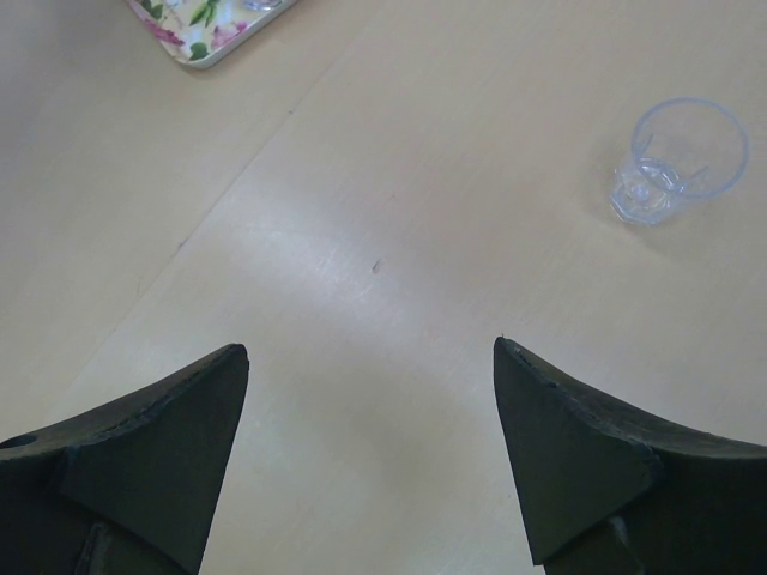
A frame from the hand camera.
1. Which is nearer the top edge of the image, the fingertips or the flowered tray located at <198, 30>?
The flowered tray located at <198, 30> is nearer the top of the image than the fingertips.
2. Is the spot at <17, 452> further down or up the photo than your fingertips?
The spot at <17, 452> is further down in the photo.
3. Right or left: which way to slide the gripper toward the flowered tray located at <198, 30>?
It's left for the flowered tray located at <198, 30>.
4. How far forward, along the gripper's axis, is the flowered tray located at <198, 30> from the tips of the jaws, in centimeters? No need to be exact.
36 centimeters forward.
